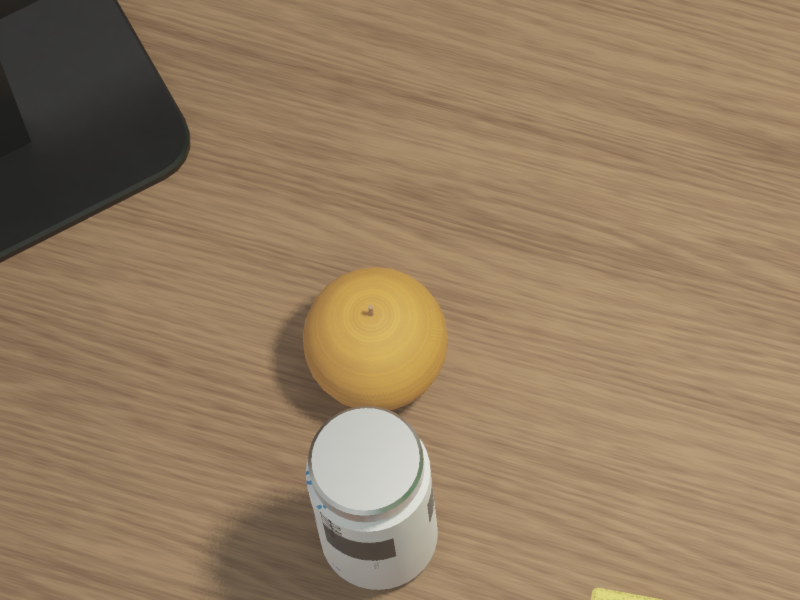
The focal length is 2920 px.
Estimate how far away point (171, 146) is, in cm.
164.4
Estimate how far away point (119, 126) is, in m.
1.65
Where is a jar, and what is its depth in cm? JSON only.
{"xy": [372, 497], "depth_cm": 143.7}
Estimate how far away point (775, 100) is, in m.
1.65
